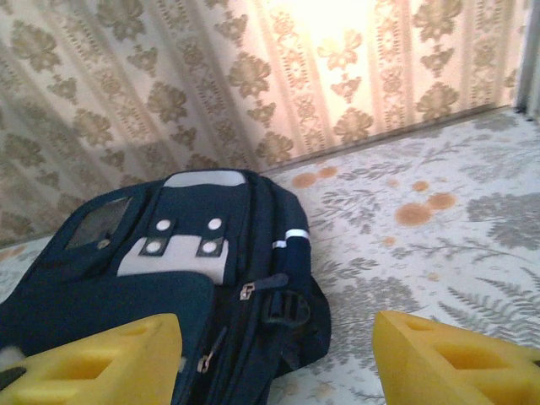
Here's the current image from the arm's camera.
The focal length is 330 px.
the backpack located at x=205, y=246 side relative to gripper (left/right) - left
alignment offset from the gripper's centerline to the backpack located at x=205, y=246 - left: 0.063 m, then down: 0.099 m
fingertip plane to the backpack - 0.197 m
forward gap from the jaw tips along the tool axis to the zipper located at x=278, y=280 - 0.153 m
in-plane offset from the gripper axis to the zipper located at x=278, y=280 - right: 0.005 m, then down: 0.105 m
